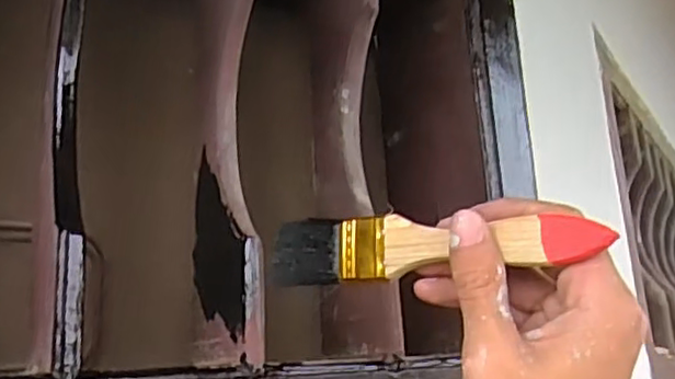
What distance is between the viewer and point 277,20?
64.8 centimetres

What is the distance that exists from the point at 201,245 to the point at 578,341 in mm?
264

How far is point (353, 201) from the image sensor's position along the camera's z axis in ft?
1.62

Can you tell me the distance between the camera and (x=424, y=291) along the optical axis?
323mm

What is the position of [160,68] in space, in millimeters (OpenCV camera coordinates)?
(-131, -90, 525)

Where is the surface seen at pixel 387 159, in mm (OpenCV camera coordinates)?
(45, -27, 639)

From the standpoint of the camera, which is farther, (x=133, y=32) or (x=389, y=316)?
(x=133, y=32)

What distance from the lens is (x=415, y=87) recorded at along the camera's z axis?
0.62 meters

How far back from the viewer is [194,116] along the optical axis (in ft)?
1.68

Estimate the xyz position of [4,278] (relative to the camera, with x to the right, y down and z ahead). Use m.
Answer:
(-0.208, 0.056, 0.443)

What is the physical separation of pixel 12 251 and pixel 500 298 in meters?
0.31

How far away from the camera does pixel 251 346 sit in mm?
391

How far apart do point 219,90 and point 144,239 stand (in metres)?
0.12

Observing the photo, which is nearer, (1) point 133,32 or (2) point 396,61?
(1) point 133,32

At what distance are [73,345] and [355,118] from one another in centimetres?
25.6

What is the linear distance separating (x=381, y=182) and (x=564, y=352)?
0.38 m

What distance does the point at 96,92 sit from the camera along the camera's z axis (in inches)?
19.15

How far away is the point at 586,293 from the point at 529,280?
49 millimetres

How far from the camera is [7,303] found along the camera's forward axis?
17.45 inches

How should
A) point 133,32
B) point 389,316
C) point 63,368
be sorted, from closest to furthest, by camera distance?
point 63,368, point 389,316, point 133,32

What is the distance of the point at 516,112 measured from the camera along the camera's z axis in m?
0.56

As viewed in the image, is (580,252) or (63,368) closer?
(580,252)

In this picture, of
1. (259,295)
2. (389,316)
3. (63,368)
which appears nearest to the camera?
(63,368)
